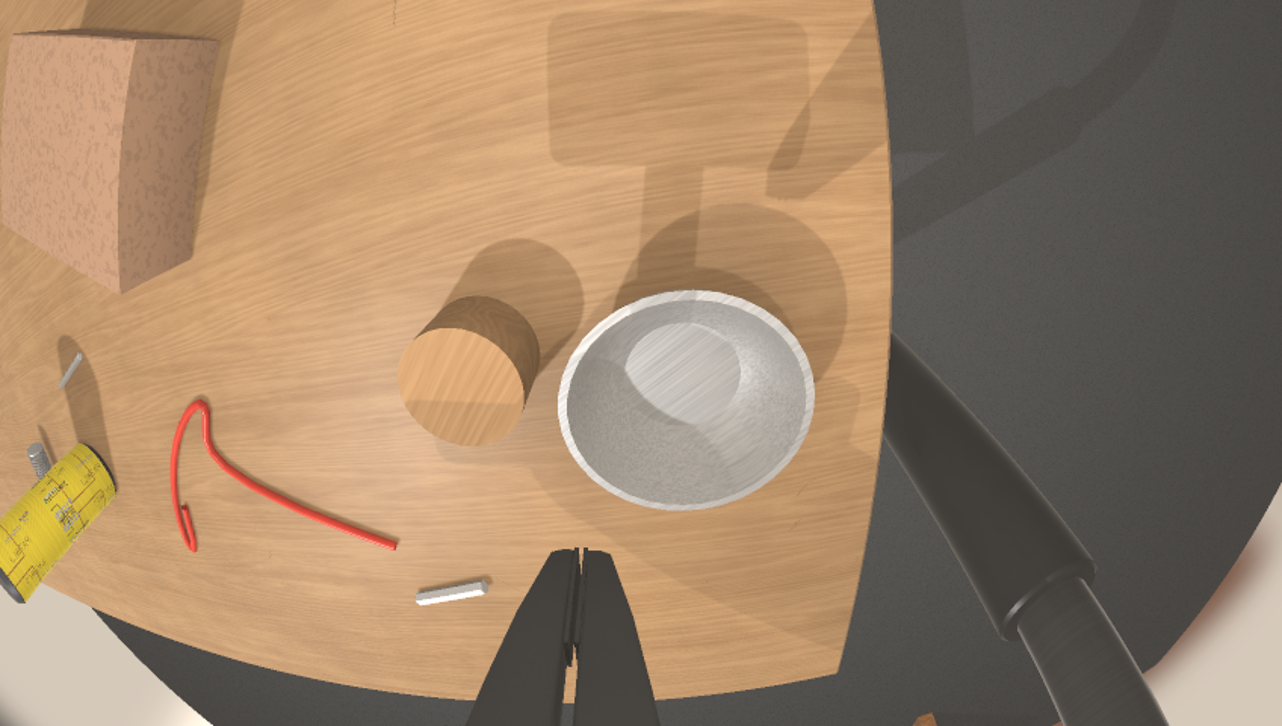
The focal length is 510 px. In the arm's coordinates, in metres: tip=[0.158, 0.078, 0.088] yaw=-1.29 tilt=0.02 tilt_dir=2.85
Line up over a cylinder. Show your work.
Cylinder: pixel (470, 371)
Spot straight below the gripper: (605, 376)
Error right in the image ≈ -0.042 m
Error up in the image ≈ 0.012 m
Image right, in the arm's axes = (cos(yaw), sin(yaw)) = (cos(-1.29), sin(-1.29)) = (0.277, -0.961)
Image up, in the arm's axes = (-sin(yaw), cos(yaw)) = (0.961, 0.277)
Move = error right × image right + error up × image up = -0.042 × (0.277, -0.961) + 0.012 × (0.961, 0.277) = (0.000, 0.044) m
Target = tip + move = (0.158, 0.078) + (0.000, 0.044) = (0.158, 0.122) m
Distance to move = √(0.000² + 0.044²) = 0.044 m
Lined up already (within 0.02 m)? 0.044 ≥ 0.02, so no
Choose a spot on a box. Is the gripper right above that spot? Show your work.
Box: pixel (129, 161)
Spot straight below the gripper: (605, 376)
Error right in the image ≈ -0.175 m
Error up in the image ≈ 0.099 m
Image right, in the arm's axes = (cos(yaw), sin(yaw)) = (cos(-1.29), sin(-1.29)) = (0.277, -0.961)
Image up, in the arm's axes = (-sin(yaw), cos(yaw)) = (0.961, 0.277)
Move = error right × image right + error up × image up = -0.175 × (0.277, -0.961) + 0.099 × (0.961, 0.277) = (0.047, 0.196) m
Target = tip + move = (0.158, 0.078) + (0.047, 0.196) = (0.205, 0.274) m
Distance to move = √(0.047² + 0.196²) = 0.202 m
Lined up (within 0.02 m)? 0.202 ≥ 0.02, so no
